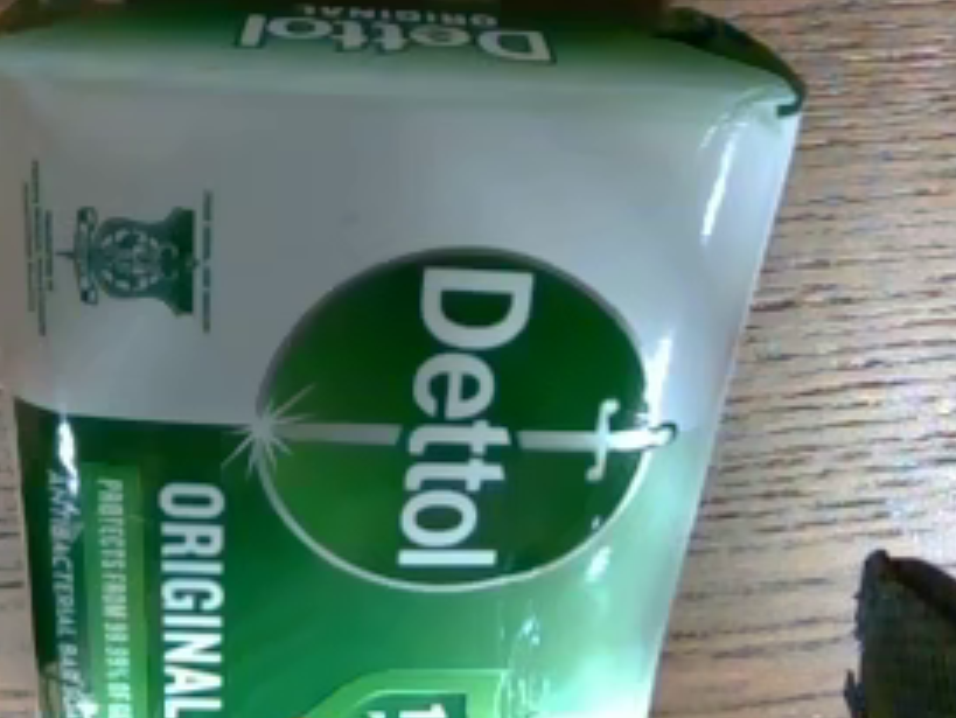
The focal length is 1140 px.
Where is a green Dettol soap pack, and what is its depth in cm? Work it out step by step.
Pixel: (369, 464)
Edge pixels: (15, 418), (719, 418)
Apparent span = 719 - 15 = 704 px
Physical span ≈ 5.1 cm
Distance = focal length · physical span / apparent span = 1140 · 5.1 / 704 = 8.3 cm
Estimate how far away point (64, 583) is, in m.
0.085
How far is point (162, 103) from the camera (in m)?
0.071
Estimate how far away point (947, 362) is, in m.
0.111
